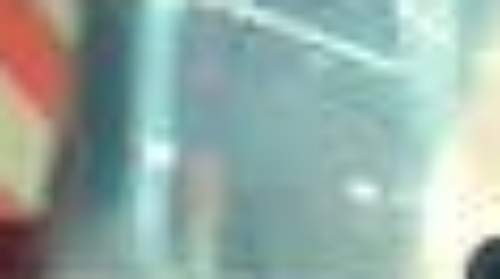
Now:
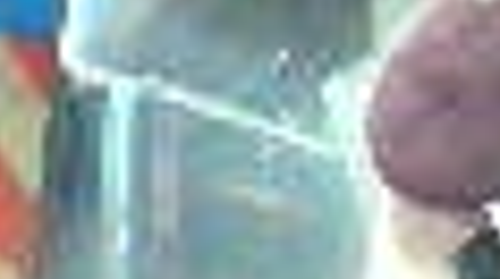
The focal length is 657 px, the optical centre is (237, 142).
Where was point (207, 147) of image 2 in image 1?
[256, 62]
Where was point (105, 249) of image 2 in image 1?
[134, 191]
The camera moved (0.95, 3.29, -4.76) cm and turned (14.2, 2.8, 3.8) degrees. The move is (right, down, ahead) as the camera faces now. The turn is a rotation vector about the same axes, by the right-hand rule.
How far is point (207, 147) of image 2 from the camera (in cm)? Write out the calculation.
Match in image 1: (256, 62)
Lens distortion: small
Without the rotation = (256, 62) rotated by (-14.2, -2.8, -3.8) degrees = (224, 226)
Parallax in y = 226 - 147 = 79 px
Pixels from centre = 226 - 142 = 84 px
Depth = (focal length * move down - pixels from centre * move ahead) / parallax = (657 * 3.29 - 84 * (-4.76)) / 79 = (2161.53 - (-399.84)) / 79 = 2561.37 / 79 = 32.4 cm
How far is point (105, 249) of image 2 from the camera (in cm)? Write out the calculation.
Match in image 1: (134, 191)
Lens distortion: small
Without the rotation = (134, 191) rotated by (-14.2, -2.8, -3.8) degrees = (104, 371)
Parallax in y = 371 - 249 = 122 px
Pixels from centre = 371 - 142 = 229 px
Depth = (focal length * move down - pixels from centre * move ahead) / parallax = (657 * 3.29 - 229 * (-4.76)) / 122 = (2161.53 - (-1090.04)) / 122 = 3251.57 / 122 = 26.7 cm
